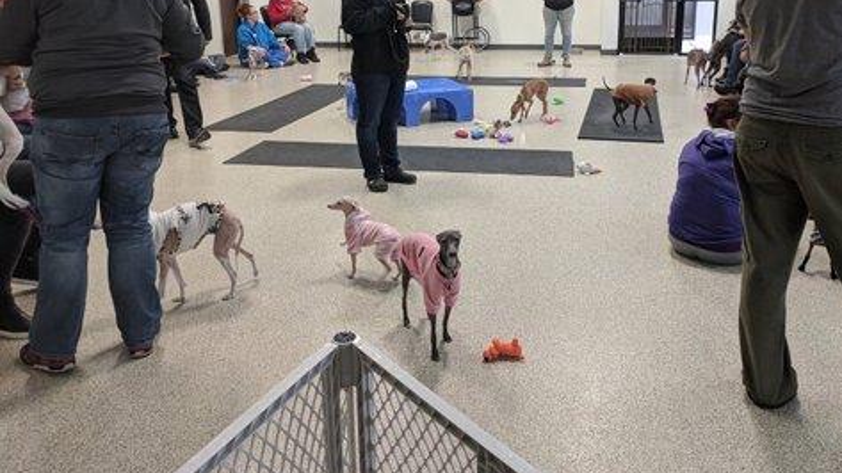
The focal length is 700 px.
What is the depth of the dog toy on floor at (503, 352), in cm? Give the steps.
Edges: (483, 351), (522, 349)
Real size ≈ 14.1 cm
Apparent size = √((522 - 483)² + (351 - 349)²) = 39 px
Distance from the camera = focal length · real size / apparent size = 700 · 14.1 / 39 = 253.1 cm
